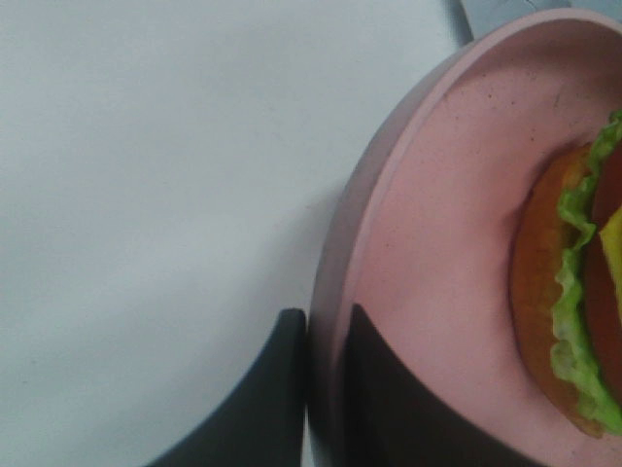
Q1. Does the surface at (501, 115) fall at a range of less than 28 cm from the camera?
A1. yes

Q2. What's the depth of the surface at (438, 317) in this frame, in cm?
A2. Approximately 13.6 cm.

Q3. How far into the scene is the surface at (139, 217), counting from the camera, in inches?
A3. About 8.9 in from the camera.

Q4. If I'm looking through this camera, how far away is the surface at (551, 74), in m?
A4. Maybe 0.143 m.

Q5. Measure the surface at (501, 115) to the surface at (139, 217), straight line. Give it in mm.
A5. Looks like 162 mm.

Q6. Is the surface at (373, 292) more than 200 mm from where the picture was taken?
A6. no

